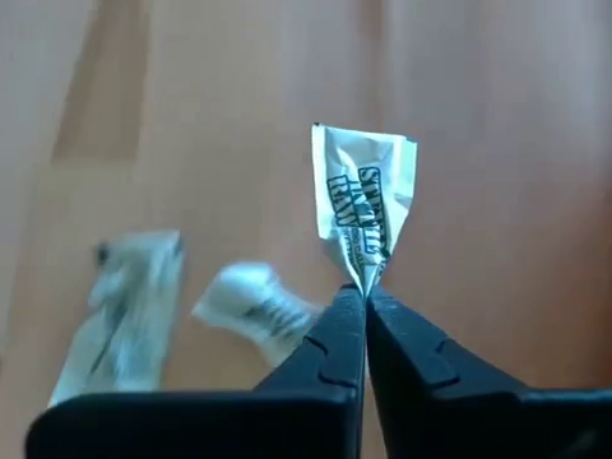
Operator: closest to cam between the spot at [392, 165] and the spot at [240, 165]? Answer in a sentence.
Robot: For the spot at [392, 165] versus the spot at [240, 165], closer to the camera is the spot at [392, 165].
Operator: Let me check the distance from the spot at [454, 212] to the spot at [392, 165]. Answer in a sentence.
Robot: The segment joining the spot at [454, 212] and the spot at [392, 165] has a length of 4.2 centimetres.
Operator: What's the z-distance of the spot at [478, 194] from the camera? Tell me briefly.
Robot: The spot at [478, 194] is at a depth of 15.2 centimetres.
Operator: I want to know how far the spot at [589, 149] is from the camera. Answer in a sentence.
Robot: The spot at [589, 149] lies at roughly 15.4 centimetres from the camera.
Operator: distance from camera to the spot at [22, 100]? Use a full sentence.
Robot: The distance from the camera to the spot at [22, 100] comes out to 16.2 centimetres.
